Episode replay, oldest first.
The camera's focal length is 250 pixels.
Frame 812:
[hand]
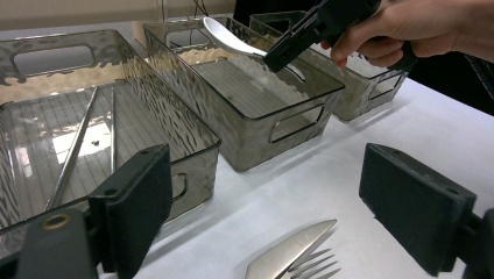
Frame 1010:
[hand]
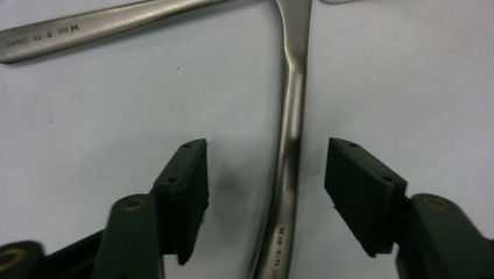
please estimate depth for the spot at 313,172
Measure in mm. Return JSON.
{"result_mm": 115}
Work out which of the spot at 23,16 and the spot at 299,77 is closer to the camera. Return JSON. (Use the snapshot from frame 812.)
{"result": "spot at 299,77"}
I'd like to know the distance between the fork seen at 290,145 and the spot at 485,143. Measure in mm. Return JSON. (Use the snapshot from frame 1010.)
{"result_mm": 93}
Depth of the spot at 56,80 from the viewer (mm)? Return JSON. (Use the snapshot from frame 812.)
{"result_mm": 334}
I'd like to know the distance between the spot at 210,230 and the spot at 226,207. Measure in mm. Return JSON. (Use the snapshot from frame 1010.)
{"result_mm": 13}
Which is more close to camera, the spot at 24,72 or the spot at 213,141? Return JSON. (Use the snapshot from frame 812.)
{"result": "spot at 213,141"}
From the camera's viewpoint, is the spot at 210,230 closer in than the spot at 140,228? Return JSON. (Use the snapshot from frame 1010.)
{"result": false}
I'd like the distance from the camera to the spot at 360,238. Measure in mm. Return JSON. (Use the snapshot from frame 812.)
{"result_mm": 241}
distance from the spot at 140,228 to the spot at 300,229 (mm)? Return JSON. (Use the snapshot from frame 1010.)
{"result_mm": 82}
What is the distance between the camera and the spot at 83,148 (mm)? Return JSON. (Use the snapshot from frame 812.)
{"result_mm": 275}
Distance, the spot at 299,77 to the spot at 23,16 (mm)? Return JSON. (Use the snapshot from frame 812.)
{"result_mm": 1410}
